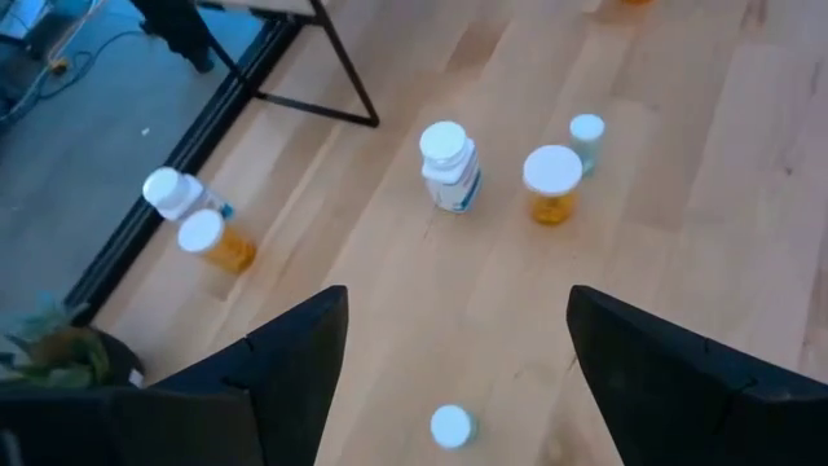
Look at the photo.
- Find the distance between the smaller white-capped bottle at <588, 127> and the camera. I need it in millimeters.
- Around 346 millimeters.
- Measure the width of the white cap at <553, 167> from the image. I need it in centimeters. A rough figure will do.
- Around 4 centimeters.
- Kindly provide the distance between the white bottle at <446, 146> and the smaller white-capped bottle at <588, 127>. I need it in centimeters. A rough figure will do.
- Around 12 centimeters.
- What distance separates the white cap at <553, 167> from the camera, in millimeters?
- Around 335 millimeters.
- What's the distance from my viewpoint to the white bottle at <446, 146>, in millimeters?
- Around 347 millimeters.
